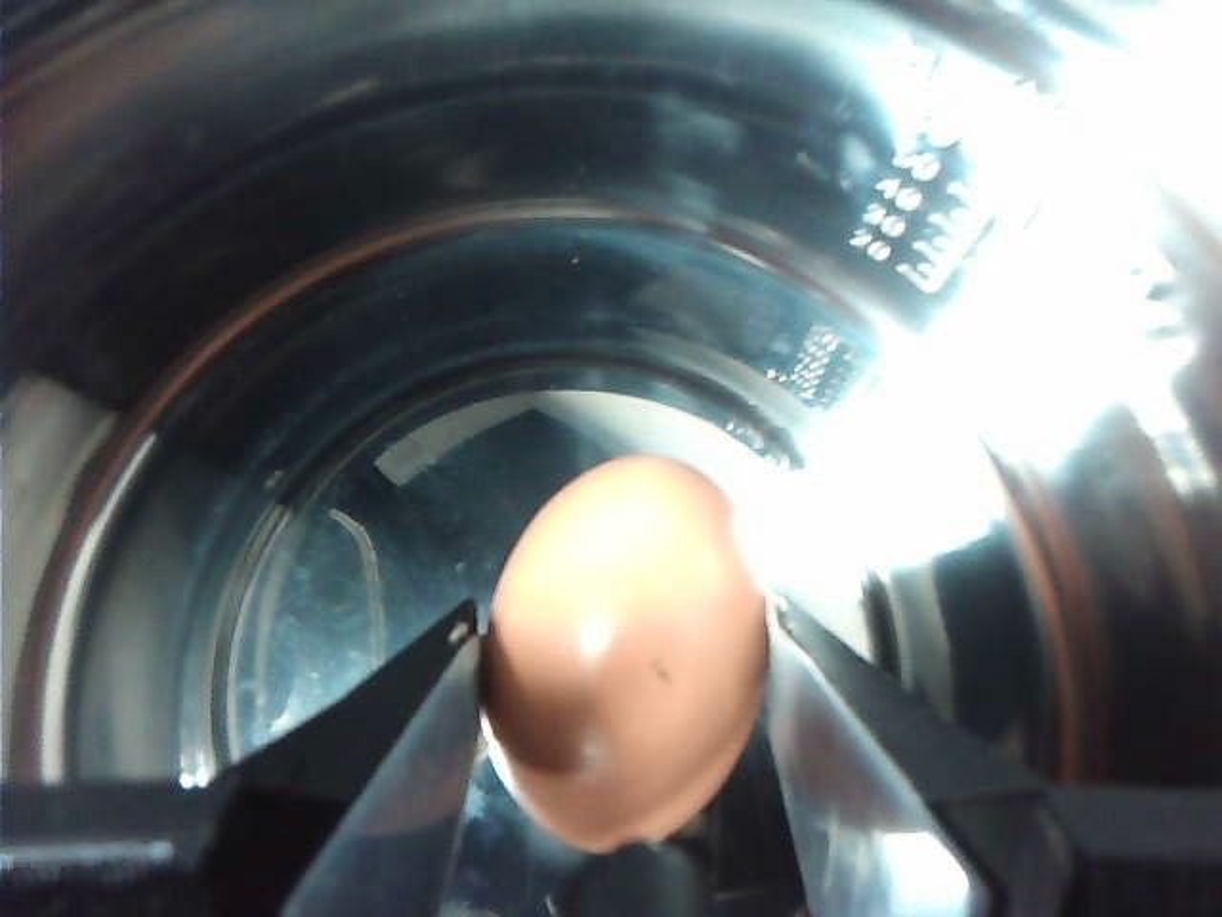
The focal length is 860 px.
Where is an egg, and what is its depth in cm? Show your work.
Pixel: (625, 644)
Opposite edges: (593, 848), (658, 456)
Apparent size = √((658 − 593)² + (848 − 456)²) = 397 px
Physical size ≈ 5.5 cm
Depth = focal length × physical size / apparent size = 860 × 5.5 / 397 = 11.9 cm
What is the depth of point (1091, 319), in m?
0.125
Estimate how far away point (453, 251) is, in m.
0.172
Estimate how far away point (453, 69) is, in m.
0.137
